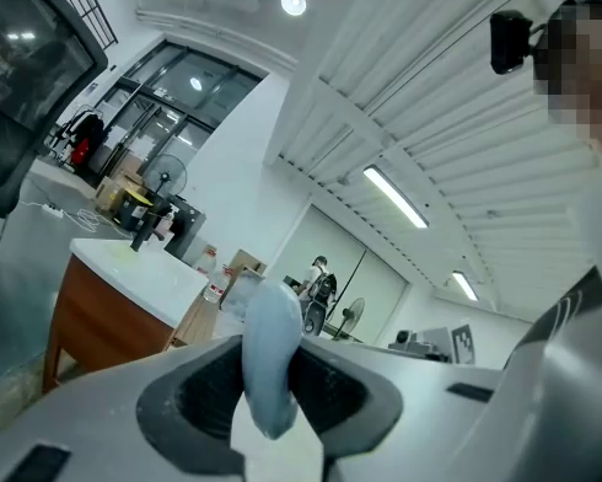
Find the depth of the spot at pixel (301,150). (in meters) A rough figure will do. 3.1
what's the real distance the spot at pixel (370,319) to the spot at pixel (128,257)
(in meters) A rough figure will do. 5.0
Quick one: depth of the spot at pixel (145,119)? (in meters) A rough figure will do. 2.9
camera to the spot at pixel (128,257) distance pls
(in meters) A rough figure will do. 0.5
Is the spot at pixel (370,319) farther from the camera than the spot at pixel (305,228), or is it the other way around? spot at pixel (370,319)
